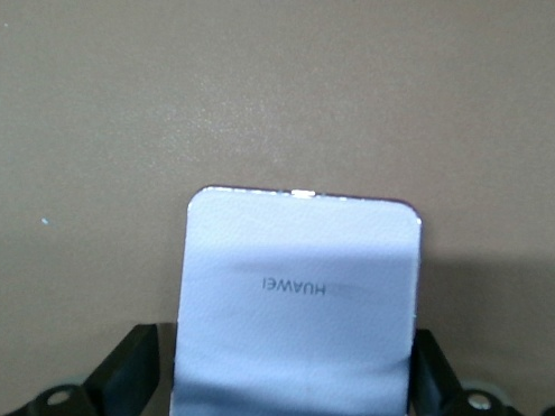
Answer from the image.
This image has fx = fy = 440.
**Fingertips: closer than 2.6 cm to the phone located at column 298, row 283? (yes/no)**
no

